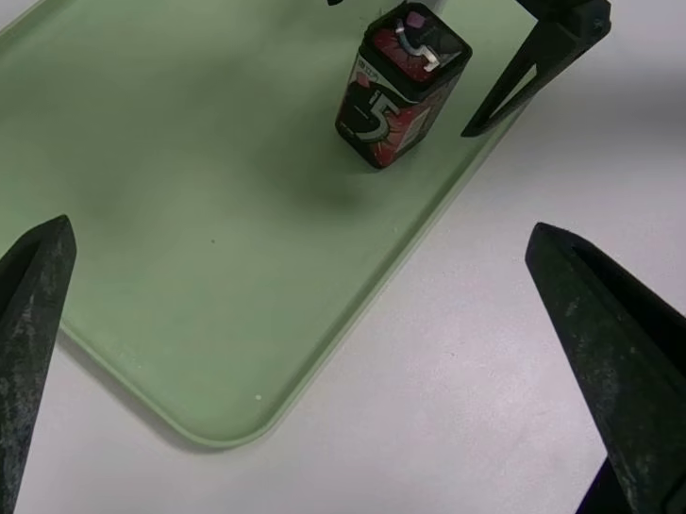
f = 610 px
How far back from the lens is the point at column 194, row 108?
~35.4 cm.

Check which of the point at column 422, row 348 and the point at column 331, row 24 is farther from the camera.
The point at column 331, row 24.

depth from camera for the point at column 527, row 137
~39.2 cm.

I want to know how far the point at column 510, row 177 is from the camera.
~37.9 cm.

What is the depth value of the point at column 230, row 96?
~36.2 cm.

